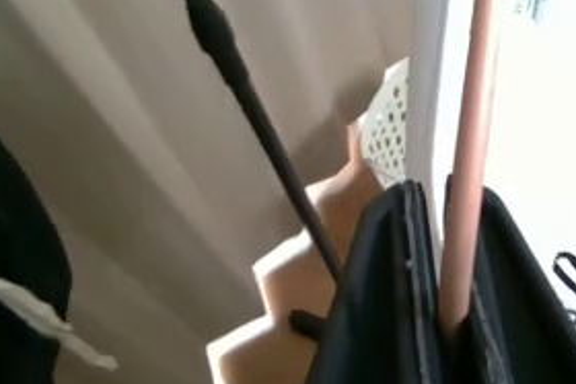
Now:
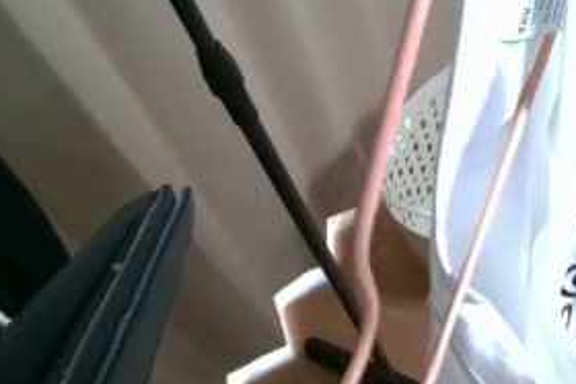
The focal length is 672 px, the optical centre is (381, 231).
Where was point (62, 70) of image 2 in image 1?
[41, 26]
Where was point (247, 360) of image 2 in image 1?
[228, 329]
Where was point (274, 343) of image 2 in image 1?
[255, 313]
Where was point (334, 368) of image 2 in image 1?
[315, 339]
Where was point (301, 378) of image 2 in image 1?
[284, 349]
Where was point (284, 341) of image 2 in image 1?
[265, 311]
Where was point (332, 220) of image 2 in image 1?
[314, 187]
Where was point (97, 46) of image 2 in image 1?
[77, 1]
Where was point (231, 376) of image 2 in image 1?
[211, 346]
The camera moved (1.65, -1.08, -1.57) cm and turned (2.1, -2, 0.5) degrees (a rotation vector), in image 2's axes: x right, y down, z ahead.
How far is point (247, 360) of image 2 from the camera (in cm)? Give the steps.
Match in image 1: (228, 329)
Lens distortion: small
Corrected for the turn = (228, 329) rotated by (-2.1, 2, -0.5) degrees = (253, 355)
Disparity in x = 253 - 247 = 6 px, too small to triangulate
Estimated depth: about 126.2 cm
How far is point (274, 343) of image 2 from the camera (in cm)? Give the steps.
Match in image 1: (255, 313)
Lens distortion: small
Corrected for the turn = (255, 313) rotated by (-2.1, 2, -0.5) degrees = (279, 339)
Disparity in x = 279 - 274 = 5 px, too small to triangulate
Estimated depth: about 133.0 cm
